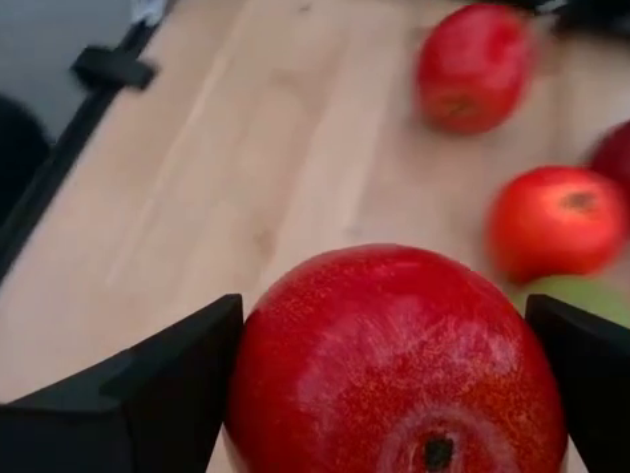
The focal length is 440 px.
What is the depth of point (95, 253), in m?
0.266
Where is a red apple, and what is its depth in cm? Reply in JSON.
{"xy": [396, 362], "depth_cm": 7.5}
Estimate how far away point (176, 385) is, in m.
0.072
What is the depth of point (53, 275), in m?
0.258
